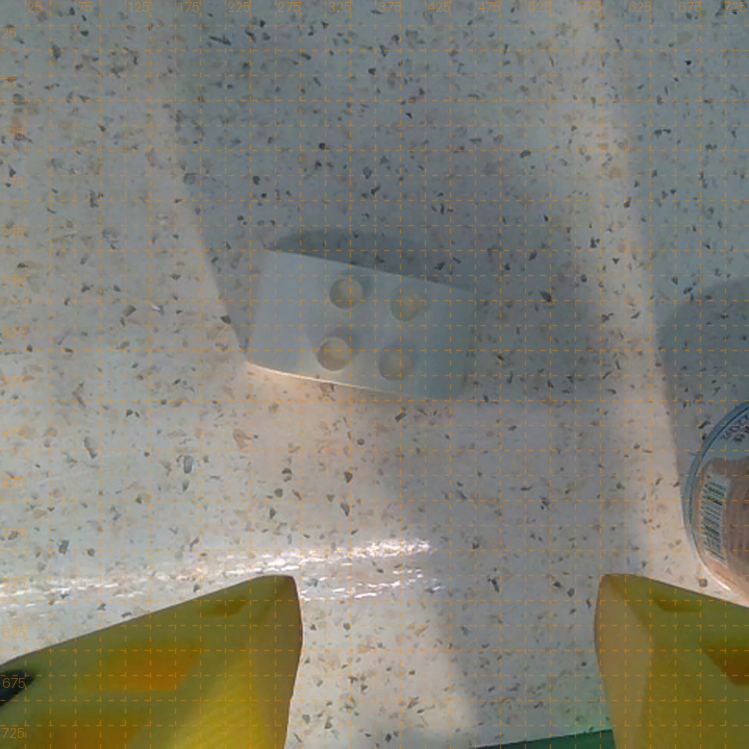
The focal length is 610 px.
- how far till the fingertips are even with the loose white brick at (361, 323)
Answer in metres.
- 0.083 meters
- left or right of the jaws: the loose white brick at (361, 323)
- left
